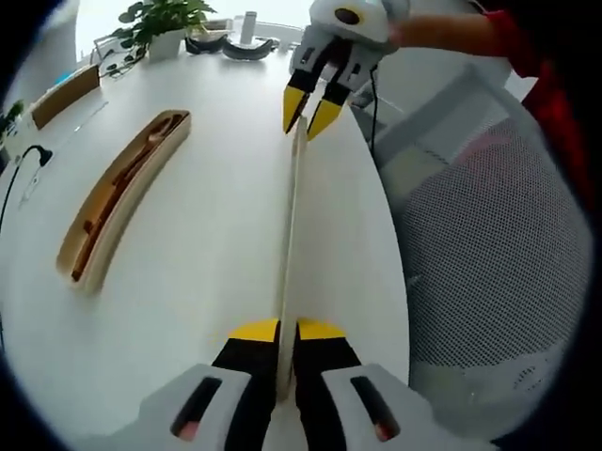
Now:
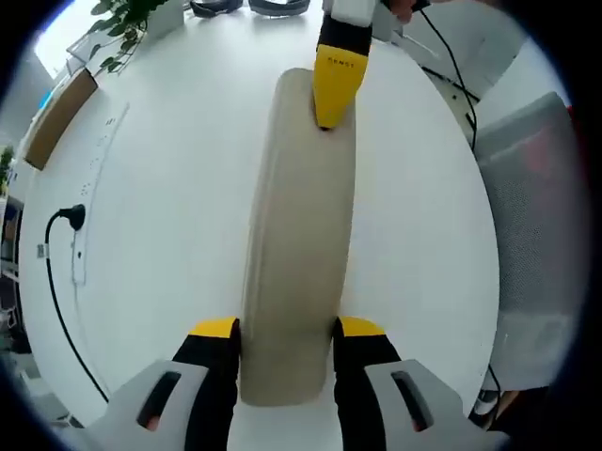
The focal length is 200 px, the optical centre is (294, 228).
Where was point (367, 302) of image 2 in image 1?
[157, 232]
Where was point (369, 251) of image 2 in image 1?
[178, 193]
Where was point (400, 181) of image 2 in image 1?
[239, 154]
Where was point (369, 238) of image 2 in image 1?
[183, 185]
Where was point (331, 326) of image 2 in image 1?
on the gripper
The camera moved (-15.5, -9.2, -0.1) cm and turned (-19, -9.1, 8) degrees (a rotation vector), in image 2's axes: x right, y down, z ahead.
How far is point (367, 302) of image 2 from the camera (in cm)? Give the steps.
Match in image 1: (157, 232)
Lens distortion: too large to triangulate
Depth ≈ 15.2 cm
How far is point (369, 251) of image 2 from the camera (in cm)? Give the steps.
Match in image 1: (178, 193)
Lens distortion: too large to triangulate
Depth ≈ 16.2 cm
